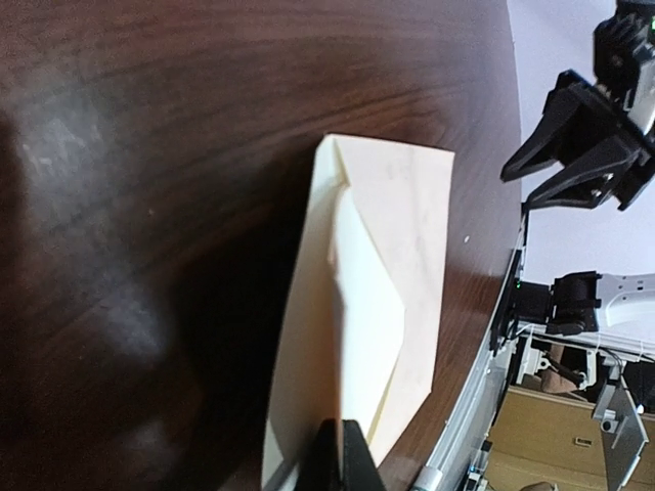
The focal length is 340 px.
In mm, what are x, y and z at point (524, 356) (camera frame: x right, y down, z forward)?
(755, 404, 1204)

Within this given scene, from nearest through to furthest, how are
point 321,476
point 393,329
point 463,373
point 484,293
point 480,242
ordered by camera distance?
point 321,476, point 393,329, point 480,242, point 463,373, point 484,293

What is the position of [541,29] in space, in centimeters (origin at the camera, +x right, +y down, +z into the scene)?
(32.6, -35.9, 39.7)

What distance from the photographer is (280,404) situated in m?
0.087

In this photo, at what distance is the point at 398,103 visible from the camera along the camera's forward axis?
131 millimetres

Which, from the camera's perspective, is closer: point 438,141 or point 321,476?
point 321,476

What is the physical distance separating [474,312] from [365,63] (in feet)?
0.859

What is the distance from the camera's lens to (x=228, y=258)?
0.250ft

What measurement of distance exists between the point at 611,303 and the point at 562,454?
8.284ft

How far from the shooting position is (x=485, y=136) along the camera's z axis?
265mm

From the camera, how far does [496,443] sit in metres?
2.194

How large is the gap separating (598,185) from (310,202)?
0.218m

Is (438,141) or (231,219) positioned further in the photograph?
(438,141)

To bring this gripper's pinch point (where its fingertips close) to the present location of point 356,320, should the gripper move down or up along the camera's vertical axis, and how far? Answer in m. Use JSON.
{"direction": "up", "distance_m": 0.031}

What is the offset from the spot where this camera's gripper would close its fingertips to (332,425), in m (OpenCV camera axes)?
(-0.002, -0.008, -0.008)

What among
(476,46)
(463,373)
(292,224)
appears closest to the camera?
(292,224)

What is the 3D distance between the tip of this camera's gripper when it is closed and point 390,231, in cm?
7.9

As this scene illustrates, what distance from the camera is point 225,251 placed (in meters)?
0.075

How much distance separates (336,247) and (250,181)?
0.111 ft

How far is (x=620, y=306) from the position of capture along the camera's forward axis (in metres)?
0.347

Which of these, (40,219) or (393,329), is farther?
(393,329)

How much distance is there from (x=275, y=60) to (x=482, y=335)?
1.239 feet

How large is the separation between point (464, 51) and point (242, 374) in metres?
0.240

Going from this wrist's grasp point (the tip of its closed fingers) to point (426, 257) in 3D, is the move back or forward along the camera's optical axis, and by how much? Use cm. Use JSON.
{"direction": "forward", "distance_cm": 8.1}

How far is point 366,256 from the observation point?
11.8 cm

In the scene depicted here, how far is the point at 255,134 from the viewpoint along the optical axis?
7.7 centimetres

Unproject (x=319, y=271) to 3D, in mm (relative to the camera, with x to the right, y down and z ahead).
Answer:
(-5, 4, 96)
